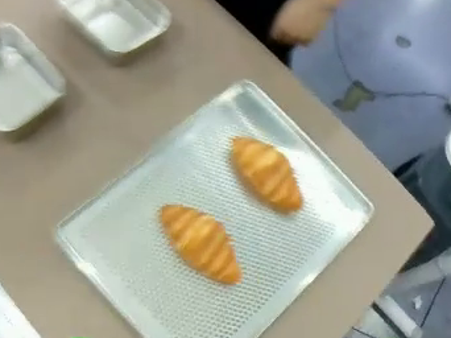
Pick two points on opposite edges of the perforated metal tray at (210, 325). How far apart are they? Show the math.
Physical size ≈ 30.4 cm
Edges: (148, 156), (289, 304)
Size in pixels = sqrt((289 - 148)^2 + (304 - 156)^2) = 204 px
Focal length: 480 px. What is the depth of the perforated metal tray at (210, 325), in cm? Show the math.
Distance = focal length * physical size / size in pixels = 480 * 30.4 / 204 = 71.5 cm
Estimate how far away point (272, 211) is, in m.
0.727
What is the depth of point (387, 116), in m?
1.950
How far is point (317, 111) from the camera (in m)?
0.802
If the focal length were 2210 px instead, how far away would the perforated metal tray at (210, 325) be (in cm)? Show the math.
Distance = focal length * physical size / size in pixels = 2210 * 30.4 / 204 = 329.3 cm
